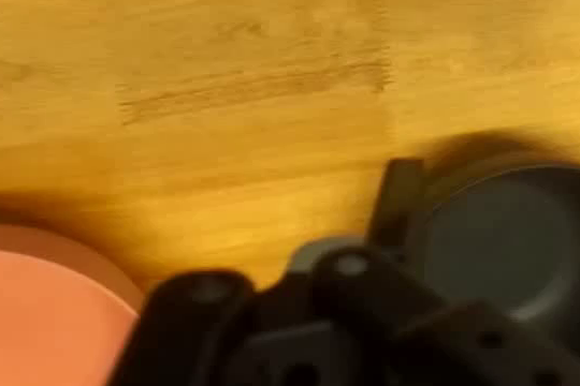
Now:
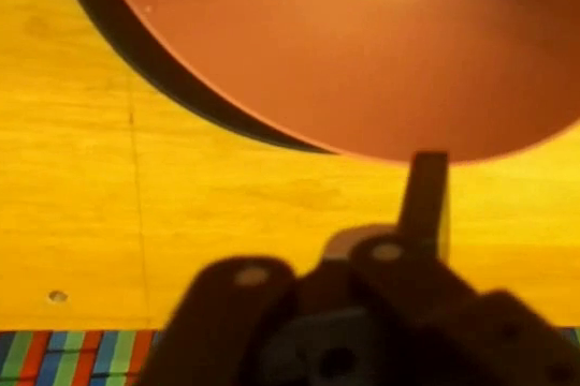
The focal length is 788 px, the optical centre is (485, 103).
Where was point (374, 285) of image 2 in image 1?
on the gripper
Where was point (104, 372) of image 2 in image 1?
out of view
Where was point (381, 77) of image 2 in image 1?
hidden
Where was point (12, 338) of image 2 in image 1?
out of view
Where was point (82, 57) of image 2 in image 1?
out of view
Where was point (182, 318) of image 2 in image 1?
on the gripper
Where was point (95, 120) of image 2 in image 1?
out of view
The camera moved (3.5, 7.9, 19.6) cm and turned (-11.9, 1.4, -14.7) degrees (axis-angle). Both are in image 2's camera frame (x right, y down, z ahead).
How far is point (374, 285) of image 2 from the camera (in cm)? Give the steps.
Same point in image 1: it moves with the camera, so can't triangulate
Depth ≈ 11.0 cm
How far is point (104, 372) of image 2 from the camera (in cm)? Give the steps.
Same point in image 1: out of view, so can't triangulate
Depth ≈ 63.6 cm
